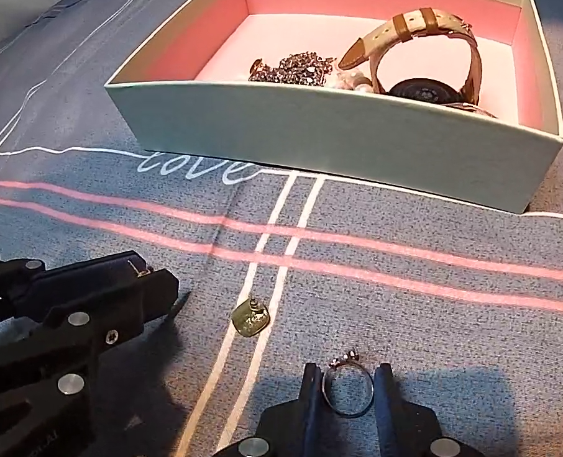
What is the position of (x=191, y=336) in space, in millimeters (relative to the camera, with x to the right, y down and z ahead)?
(-36, 42, 144)

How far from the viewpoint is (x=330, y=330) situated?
0.440 feet

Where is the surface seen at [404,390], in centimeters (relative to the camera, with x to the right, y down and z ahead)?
(4.1, 5.4, 11.6)

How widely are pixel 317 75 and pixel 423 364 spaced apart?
167 millimetres

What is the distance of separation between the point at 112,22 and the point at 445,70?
0.359m

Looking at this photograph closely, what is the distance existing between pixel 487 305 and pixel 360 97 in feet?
0.291

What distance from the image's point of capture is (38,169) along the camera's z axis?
0.227 metres

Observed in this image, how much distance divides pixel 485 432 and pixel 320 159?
0.419ft

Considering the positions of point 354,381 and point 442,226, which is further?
point 442,226

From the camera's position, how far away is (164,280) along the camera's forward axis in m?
0.139

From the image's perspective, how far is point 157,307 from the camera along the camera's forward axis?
0.138m

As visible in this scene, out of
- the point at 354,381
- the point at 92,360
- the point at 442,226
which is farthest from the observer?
the point at 442,226

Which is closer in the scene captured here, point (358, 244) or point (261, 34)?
point (358, 244)

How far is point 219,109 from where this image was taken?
160mm

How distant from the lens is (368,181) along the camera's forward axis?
16.7cm

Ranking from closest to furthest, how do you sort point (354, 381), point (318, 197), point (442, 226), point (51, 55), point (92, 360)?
point (92, 360) < point (354, 381) < point (442, 226) < point (318, 197) < point (51, 55)

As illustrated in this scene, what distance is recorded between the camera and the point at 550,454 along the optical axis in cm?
8.4

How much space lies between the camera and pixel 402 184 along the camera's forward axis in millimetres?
159

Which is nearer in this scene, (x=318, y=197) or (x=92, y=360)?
(x=92, y=360)

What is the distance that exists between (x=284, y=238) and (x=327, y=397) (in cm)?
6.7

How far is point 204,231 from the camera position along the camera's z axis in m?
0.170

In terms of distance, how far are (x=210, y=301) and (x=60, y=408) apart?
87mm

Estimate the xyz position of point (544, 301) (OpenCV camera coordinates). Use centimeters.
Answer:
(9.7, 2.5, 11.6)
